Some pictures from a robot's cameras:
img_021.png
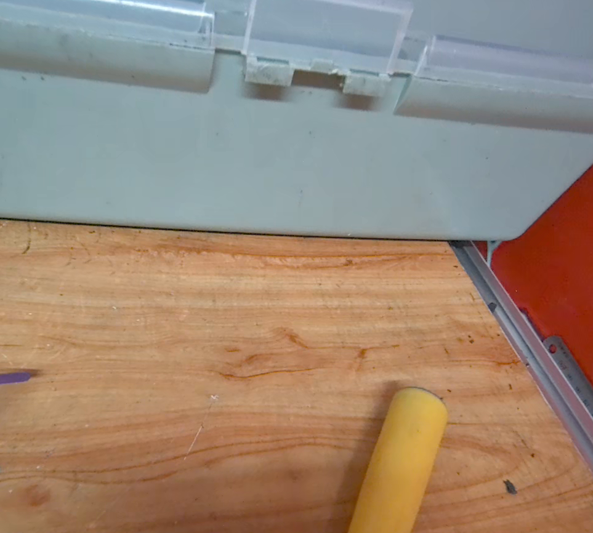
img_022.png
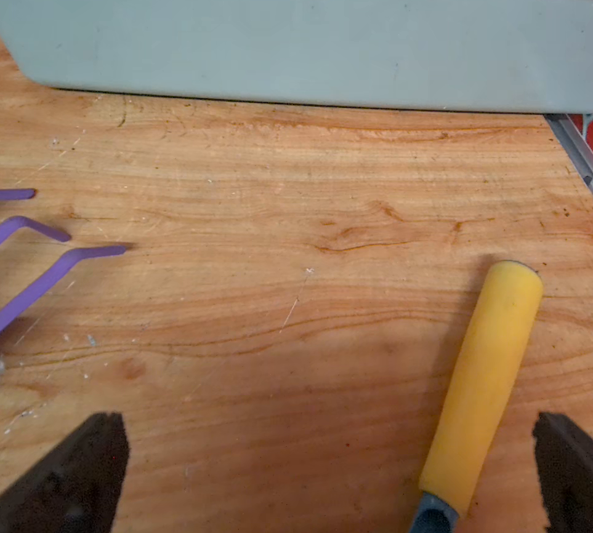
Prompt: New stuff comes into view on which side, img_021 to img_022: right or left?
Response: left

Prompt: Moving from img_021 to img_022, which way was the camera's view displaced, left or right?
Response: left

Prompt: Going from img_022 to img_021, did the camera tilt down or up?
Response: up

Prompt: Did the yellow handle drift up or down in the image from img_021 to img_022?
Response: up

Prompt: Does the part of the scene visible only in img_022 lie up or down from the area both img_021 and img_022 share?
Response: down

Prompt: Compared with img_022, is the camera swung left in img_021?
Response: no

